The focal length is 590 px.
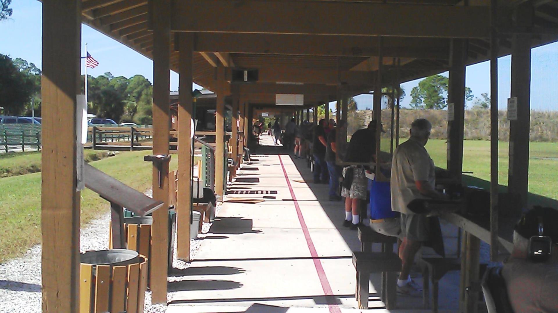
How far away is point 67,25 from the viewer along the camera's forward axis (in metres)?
3.04

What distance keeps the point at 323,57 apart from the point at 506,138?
6516 mm

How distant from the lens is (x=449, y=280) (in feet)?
21.3

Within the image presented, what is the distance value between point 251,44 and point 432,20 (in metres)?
2.82

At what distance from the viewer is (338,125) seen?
9.41 m

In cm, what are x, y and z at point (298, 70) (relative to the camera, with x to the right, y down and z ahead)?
(43, -185, 1263)

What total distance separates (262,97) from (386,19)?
1605 cm

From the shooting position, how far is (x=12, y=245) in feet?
24.7

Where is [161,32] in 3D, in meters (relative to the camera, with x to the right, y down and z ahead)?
(-1.09, -1.15, 5.44)

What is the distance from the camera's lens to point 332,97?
18969mm

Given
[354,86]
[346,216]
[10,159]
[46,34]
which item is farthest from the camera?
[10,159]

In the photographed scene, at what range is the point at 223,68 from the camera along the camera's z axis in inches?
456

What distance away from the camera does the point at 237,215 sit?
10.4 m

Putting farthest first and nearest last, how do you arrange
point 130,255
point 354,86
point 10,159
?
point 10,159 → point 354,86 → point 130,255

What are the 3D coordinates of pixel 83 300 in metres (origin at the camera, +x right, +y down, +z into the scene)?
(-1.30, 0.96, 3.92)

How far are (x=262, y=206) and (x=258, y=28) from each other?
622 centimetres

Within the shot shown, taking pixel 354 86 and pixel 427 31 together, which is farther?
pixel 354 86

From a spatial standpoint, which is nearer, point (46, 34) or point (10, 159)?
point (46, 34)

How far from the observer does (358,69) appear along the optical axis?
12.6 meters

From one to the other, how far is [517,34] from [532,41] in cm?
138

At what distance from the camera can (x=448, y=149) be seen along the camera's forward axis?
23.2 feet

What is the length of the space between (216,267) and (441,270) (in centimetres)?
273
